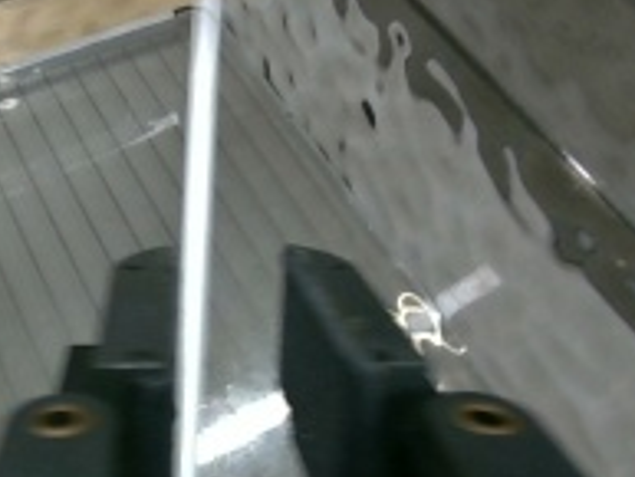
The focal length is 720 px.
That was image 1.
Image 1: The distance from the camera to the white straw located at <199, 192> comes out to 224 millimetres.
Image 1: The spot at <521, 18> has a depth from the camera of 223 millimetres.
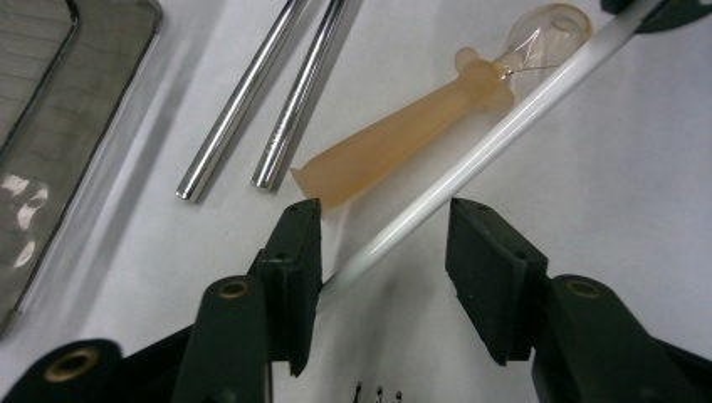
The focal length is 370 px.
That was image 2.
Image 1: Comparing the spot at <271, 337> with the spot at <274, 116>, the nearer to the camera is the spot at <271, 337>.
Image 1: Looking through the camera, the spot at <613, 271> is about 159 millimetres away.
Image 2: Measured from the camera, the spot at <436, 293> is 119 millimetres away.
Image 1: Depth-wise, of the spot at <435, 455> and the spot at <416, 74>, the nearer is the spot at <435, 455>.
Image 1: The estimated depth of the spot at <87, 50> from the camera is 248 millimetres.
